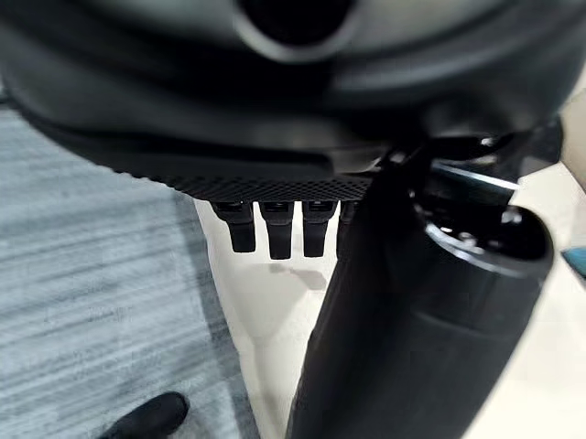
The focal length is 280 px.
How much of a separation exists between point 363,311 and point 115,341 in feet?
2.297

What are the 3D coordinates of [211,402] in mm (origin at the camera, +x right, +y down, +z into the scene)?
(-201, 365, 587)

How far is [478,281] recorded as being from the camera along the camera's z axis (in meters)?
0.051

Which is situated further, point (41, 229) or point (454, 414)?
point (41, 229)

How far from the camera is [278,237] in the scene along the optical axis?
161mm

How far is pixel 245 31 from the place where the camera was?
1.52 inches

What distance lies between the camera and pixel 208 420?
22.62 inches

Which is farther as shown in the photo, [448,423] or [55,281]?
[55,281]

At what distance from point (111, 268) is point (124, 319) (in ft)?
0.410

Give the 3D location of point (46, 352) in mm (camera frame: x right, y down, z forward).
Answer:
(-520, 245, 549)

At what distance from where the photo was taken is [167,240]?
0.694 metres

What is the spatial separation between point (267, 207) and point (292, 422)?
0.287 ft

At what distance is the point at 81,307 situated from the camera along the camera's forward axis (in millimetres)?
595

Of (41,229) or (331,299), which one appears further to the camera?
(41,229)

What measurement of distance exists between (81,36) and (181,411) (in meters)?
0.694

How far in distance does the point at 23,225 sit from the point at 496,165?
2.933ft

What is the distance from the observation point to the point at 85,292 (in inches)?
23.97

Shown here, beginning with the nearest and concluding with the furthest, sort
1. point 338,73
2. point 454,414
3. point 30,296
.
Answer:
point 338,73 → point 454,414 → point 30,296

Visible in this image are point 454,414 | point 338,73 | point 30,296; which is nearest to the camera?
point 338,73

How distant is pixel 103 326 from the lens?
1.940ft

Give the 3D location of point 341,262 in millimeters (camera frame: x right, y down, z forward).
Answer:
(10, 9, 75)

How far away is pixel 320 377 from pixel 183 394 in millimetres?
638

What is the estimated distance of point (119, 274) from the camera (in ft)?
2.097
